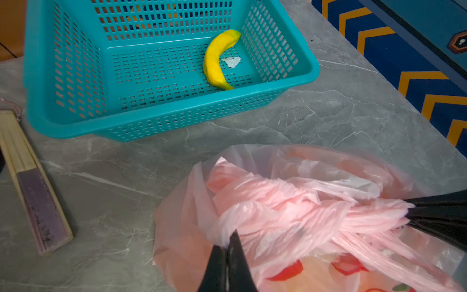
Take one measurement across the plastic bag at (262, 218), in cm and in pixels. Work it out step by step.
True size ≈ 27.1 cm
Edge pixels: (154, 218), (406, 218)
Size in the image = 406 - 154 = 252 px
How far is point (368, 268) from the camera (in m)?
0.13
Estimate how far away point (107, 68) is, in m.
0.30
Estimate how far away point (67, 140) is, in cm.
24.9
